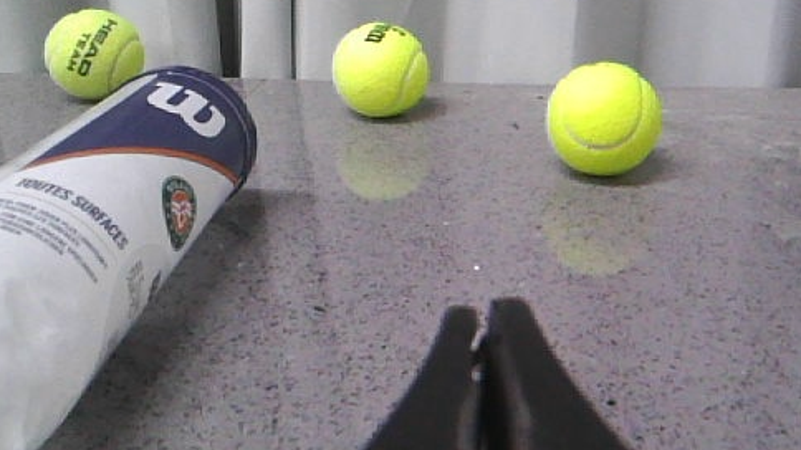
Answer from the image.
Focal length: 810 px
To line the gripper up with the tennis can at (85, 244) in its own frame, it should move 5.2 inches left and 2.1 inches down.
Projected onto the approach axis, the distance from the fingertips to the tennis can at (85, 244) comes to 5.4 inches.
